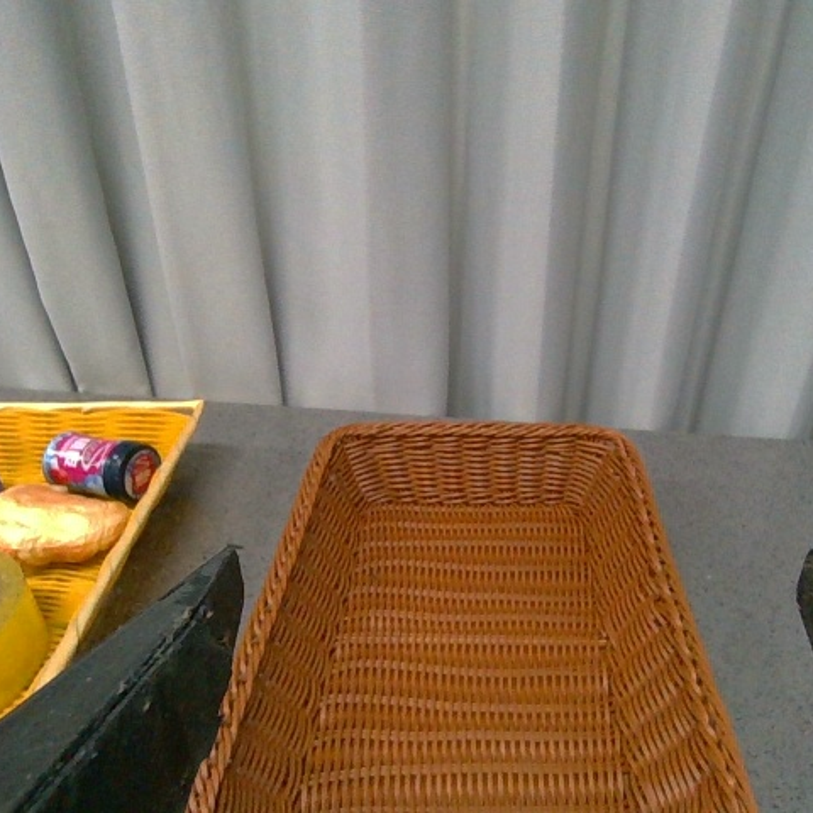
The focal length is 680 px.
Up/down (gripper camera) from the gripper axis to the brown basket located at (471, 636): down
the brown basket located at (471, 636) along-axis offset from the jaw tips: 9 inches
